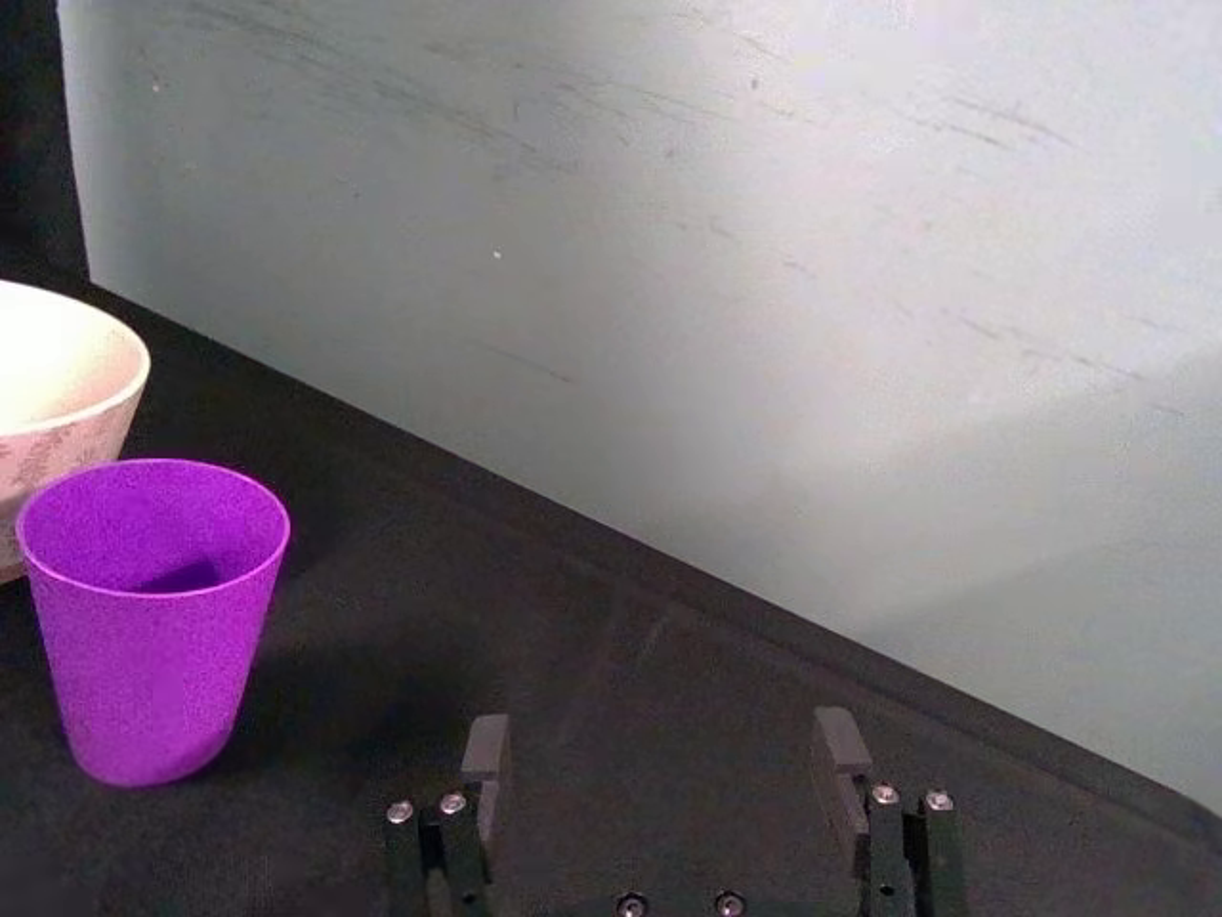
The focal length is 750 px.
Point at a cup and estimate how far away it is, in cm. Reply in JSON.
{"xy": [155, 554], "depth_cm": 24.0}
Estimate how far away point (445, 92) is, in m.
0.675
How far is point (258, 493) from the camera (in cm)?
23.1
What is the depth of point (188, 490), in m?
0.234
